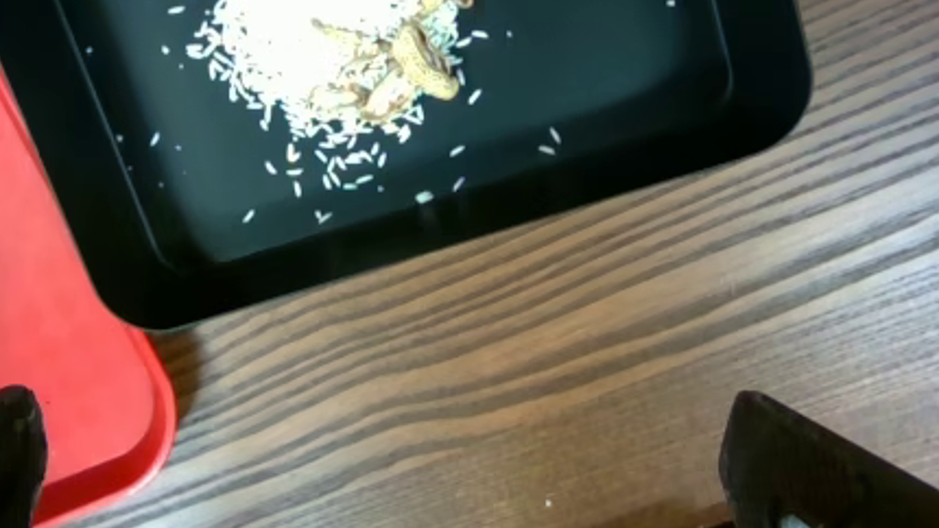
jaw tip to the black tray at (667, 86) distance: 224 millimeters
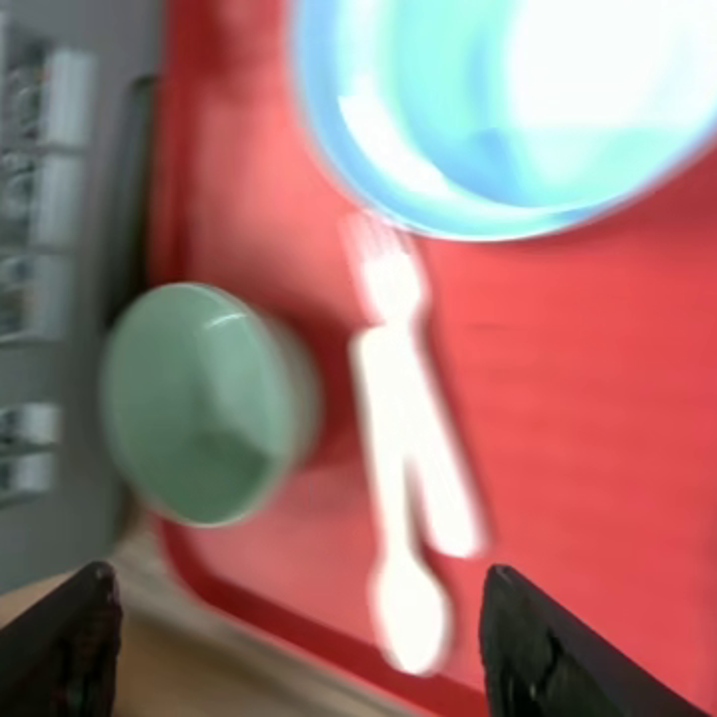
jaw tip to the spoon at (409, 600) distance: 221 millimeters
